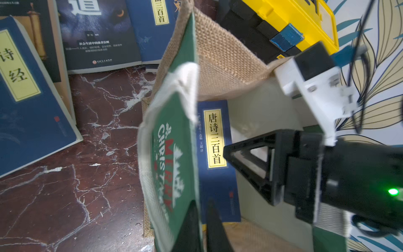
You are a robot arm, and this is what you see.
Input: Work out how far left or right the navy book at x=215, y=135 is from the claw. Tell me briefly.
Output: 24 mm to the right, approximately.
Input: How far ahead, along the approach direction, is the navy book at x=215, y=135 from the gripper fingers? Tell me briefly.
Output: Close to 146 mm.
